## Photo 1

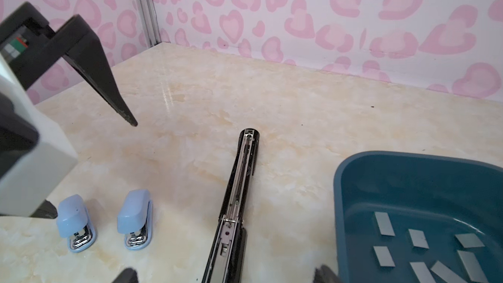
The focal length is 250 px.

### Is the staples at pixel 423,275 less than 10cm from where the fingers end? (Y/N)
N

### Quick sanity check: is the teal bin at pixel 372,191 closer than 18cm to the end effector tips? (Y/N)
N

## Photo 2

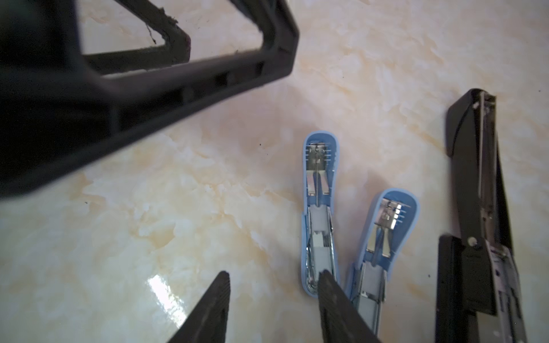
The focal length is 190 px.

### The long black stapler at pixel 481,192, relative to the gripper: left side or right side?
In this image, the long black stapler at pixel 481,192 sits on the gripper's right.

